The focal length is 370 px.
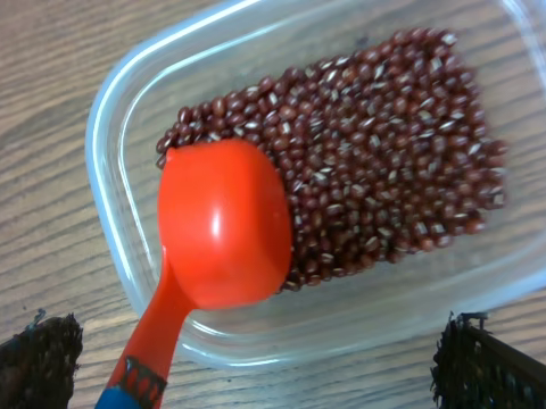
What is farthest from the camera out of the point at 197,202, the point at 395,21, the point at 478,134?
the point at 395,21

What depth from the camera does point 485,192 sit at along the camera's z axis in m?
0.148

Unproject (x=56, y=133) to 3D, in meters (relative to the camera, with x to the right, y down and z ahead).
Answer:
(-0.119, -0.039, 0.198)

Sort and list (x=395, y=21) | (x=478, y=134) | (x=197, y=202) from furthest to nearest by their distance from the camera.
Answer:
(x=395, y=21)
(x=478, y=134)
(x=197, y=202)

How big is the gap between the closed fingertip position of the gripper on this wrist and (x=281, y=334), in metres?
0.101

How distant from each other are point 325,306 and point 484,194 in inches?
3.52

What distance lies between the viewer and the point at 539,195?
181 mm

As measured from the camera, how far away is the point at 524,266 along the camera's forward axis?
4.54 inches

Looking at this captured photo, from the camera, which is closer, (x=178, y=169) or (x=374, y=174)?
(x=178, y=169)

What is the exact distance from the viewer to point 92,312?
0.197m

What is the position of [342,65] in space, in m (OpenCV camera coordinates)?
(0.030, -0.060, 0.159)

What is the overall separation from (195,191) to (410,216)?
92mm

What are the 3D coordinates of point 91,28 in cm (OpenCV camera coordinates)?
(-9.9, -9.6, 19.7)

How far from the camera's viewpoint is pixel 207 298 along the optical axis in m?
0.117

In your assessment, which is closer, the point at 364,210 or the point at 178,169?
the point at 178,169

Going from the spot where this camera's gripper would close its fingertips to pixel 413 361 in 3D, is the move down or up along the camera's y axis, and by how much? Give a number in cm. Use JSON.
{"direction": "down", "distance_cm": 4.5}

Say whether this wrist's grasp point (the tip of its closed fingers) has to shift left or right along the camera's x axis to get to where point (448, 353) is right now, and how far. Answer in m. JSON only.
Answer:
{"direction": "right", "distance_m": 0.047}

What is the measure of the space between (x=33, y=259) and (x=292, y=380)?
0.508 feet

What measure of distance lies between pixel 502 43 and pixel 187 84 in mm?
157

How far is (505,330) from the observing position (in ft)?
0.600

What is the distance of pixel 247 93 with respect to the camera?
0.518 feet

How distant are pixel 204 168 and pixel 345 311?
0.113 metres

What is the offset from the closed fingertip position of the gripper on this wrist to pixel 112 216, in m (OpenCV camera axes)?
(-0.050, -0.030, 0.024)

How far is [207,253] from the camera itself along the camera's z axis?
0.111 meters

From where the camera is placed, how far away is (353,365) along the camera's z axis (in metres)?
0.188

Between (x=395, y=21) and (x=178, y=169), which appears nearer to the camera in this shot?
(x=178, y=169)

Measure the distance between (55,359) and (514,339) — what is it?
0.198m
